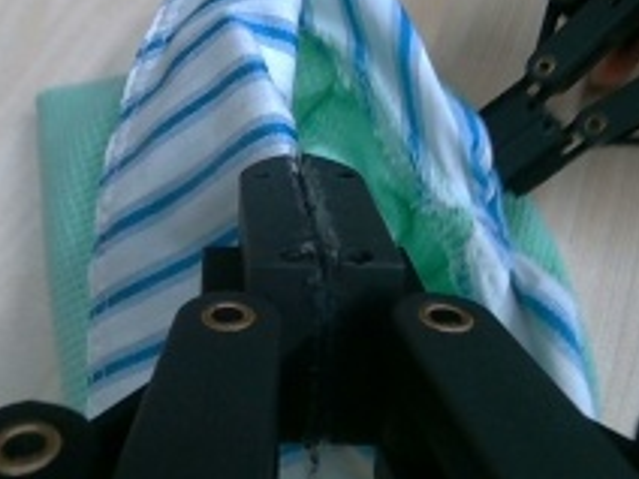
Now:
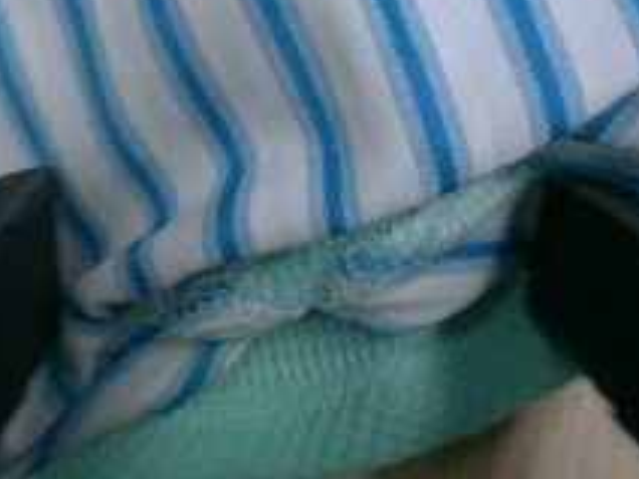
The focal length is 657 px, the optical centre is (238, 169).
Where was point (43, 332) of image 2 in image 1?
on the gripper
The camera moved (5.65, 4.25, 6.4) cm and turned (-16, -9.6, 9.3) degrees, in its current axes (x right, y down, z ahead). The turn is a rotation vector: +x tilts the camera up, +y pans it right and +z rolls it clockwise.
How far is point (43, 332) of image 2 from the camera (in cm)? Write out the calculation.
Match in image 1: it moves with the camera, so can't triangulate
Depth by eye: about 8.6 cm
